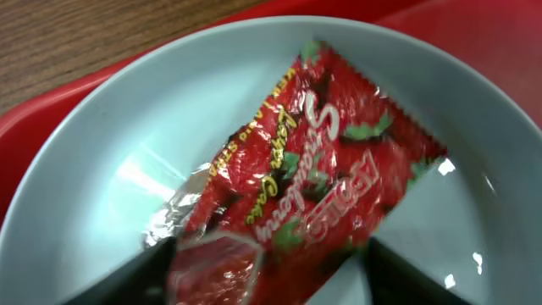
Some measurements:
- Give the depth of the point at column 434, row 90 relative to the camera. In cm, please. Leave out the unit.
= 8.3
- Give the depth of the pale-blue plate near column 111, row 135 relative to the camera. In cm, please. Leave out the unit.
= 8.9
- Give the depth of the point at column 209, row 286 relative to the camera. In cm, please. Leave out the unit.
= 8.5
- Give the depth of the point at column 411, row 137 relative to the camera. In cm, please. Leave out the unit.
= 8.9
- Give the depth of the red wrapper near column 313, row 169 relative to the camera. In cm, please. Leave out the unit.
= 8.2
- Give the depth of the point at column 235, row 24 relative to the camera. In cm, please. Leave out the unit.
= 7.6
